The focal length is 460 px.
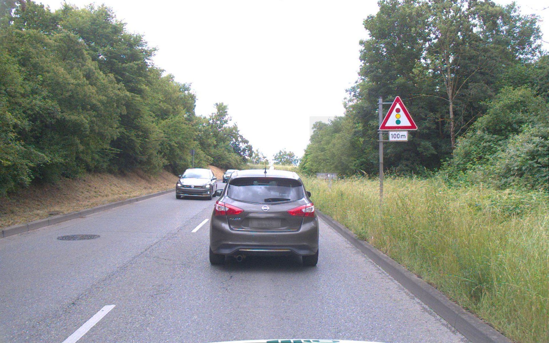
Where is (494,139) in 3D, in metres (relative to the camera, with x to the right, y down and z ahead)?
(10.15, -1.29, 21.71)

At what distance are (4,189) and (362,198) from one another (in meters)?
8.95

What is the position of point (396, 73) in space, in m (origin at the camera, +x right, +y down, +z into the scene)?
(8.70, -6.75, 34.20)

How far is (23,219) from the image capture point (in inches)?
448

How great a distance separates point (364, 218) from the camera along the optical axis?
9.95 meters

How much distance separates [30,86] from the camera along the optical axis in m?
14.0

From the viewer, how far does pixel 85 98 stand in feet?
49.6

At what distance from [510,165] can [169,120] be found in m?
26.2

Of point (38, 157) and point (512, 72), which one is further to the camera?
point (512, 72)

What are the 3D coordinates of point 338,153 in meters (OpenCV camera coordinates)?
(2.86, -0.68, 22.29)

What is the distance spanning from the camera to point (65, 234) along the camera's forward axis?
1039 centimetres

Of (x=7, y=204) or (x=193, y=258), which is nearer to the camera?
(x=193, y=258)

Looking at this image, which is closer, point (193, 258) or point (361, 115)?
point (193, 258)

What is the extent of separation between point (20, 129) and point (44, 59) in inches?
137

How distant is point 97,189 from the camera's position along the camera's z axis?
821 inches

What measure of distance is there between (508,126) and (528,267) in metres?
20.0

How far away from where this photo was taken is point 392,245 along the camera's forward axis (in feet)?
25.4

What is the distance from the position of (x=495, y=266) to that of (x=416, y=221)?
7.72 feet

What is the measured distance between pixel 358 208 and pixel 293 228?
4267mm

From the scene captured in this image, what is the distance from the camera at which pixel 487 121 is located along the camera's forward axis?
73.6 feet

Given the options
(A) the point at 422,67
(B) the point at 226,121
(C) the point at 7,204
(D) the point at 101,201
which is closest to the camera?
(C) the point at 7,204

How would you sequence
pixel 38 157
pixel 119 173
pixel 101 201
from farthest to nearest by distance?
pixel 119 173, pixel 101 201, pixel 38 157

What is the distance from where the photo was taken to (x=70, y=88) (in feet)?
47.5
